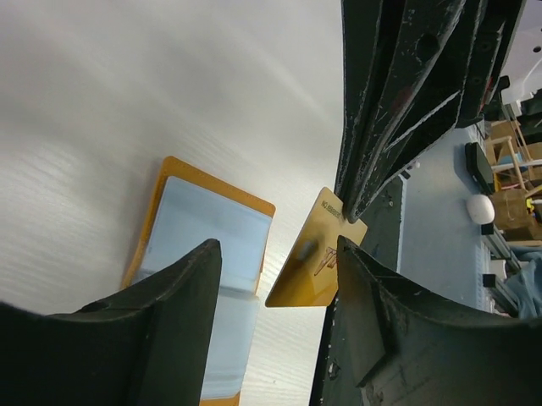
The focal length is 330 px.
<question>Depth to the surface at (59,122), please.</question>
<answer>18.6 centimetres</answer>
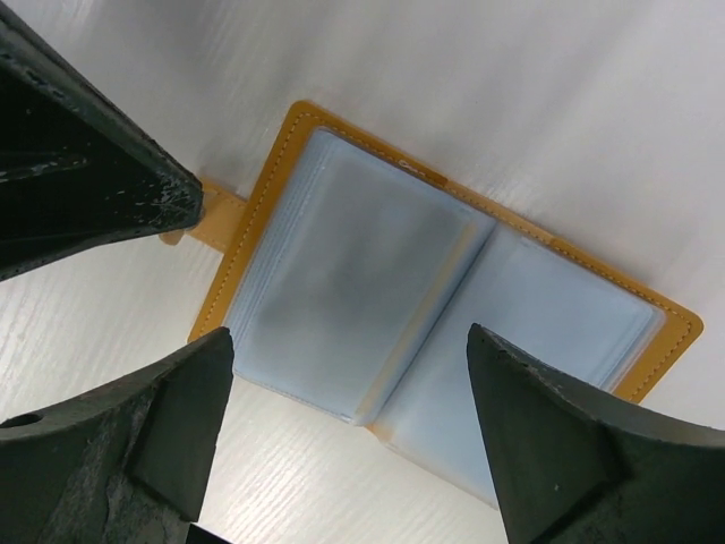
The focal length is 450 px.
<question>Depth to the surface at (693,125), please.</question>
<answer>15.0 centimetres</answer>
